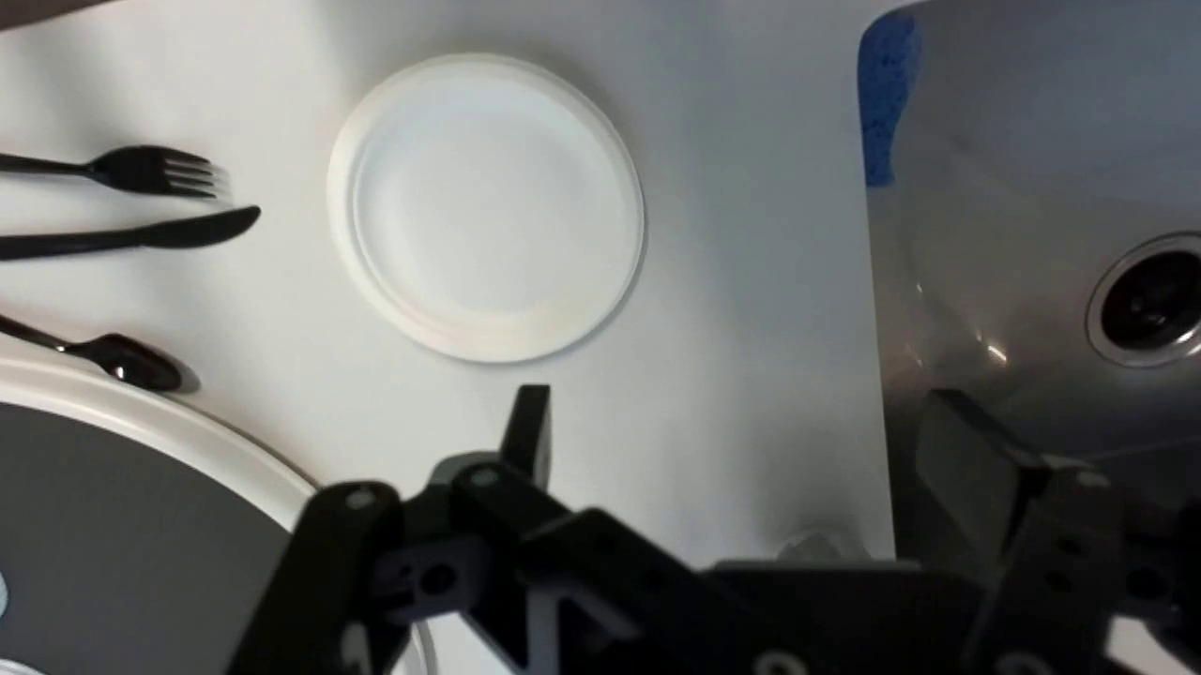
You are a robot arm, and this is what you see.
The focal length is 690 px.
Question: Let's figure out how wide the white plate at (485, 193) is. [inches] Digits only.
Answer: 6

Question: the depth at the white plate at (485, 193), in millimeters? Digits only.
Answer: 336

